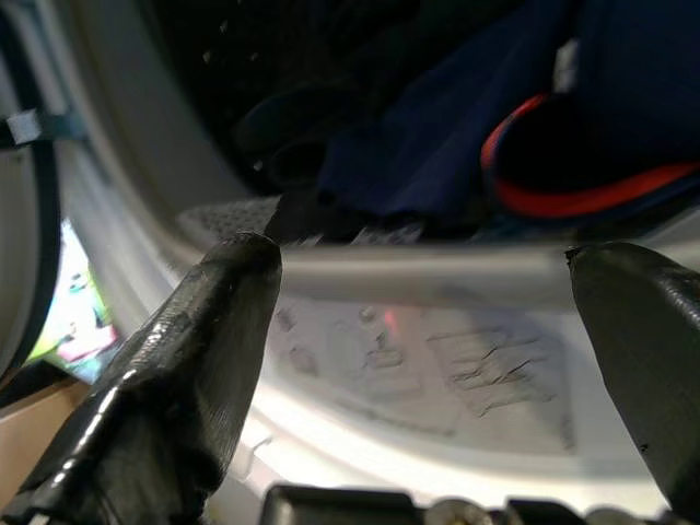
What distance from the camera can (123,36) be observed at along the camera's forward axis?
0.301 m

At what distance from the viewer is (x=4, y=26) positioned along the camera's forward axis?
0.254 metres

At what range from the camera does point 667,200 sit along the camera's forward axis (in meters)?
0.107

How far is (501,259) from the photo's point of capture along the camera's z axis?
0.438 feet

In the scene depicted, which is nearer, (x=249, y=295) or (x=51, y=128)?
(x=249, y=295)

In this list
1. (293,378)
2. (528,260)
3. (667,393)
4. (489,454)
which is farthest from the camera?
(293,378)

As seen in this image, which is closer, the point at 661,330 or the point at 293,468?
the point at 661,330

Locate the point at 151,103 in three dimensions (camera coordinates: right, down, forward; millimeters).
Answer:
(-137, -104, 300)

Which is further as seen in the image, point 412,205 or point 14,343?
point 14,343

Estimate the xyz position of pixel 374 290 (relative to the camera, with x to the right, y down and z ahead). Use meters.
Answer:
(0.009, 0.013, 0.170)

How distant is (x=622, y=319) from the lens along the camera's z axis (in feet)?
0.272

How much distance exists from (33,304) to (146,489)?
27.2 centimetres

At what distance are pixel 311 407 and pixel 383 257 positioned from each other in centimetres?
10.8

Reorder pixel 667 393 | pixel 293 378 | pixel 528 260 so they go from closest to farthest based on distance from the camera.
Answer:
pixel 667 393 → pixel 528 260 → pixel 293 378

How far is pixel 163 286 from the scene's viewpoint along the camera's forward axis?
24.2 centimetres

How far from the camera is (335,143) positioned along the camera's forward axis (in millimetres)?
223

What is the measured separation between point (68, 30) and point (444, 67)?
235 millimetres

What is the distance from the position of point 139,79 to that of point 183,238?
0.125 m

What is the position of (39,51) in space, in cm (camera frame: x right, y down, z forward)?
(-18.4, -12.0, 25.9)

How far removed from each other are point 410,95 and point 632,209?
125mm

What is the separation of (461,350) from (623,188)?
3.09 inches

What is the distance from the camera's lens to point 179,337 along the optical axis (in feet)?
0.201

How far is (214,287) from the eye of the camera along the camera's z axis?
71 millimetres
